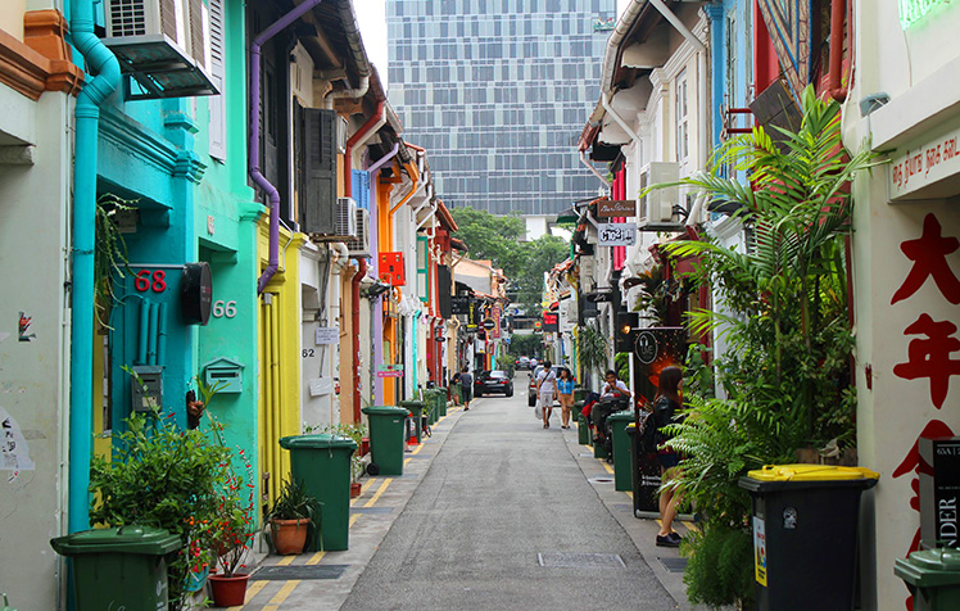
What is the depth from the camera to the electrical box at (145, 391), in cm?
819.5
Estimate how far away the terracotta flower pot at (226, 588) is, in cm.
871.1
